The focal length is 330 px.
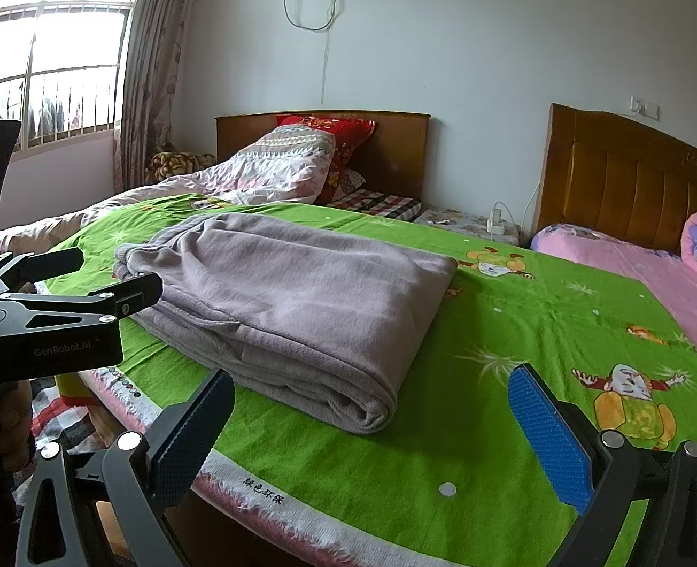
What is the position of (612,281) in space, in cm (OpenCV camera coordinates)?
(46.3, -0.2, 44.8)

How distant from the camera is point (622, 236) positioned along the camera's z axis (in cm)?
113.1

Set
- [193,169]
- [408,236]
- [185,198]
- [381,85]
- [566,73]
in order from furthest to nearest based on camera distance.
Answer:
[193,169], [381,85], [566,73], [185,198], [408,236]

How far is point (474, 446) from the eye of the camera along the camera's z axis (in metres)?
0.181

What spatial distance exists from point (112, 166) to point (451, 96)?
2.189 meters

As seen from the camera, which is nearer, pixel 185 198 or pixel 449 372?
pixel 449 372

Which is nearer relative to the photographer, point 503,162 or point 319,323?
point 319,323

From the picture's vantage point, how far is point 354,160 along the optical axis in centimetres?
174.1

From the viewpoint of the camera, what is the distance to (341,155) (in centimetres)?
151.1

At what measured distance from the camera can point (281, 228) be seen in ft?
1.246

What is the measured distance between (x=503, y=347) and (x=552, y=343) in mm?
63

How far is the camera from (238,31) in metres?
1.703

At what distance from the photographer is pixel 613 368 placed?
0.795ft

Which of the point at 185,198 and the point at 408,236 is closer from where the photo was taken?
the point at 408,236

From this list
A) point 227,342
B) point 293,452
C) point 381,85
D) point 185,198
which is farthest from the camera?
point 381,85

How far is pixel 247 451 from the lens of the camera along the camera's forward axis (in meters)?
0.173

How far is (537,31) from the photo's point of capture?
1.087 metres

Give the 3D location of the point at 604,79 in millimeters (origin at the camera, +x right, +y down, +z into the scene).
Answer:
(1248, -1023, 1028)

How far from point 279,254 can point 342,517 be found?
0.786 ft

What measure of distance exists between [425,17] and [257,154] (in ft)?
3.796

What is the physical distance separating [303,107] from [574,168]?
152.7 cm

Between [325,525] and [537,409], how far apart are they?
120mm

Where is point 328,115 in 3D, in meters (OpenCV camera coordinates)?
(-0.127, -0.948, 1.708)
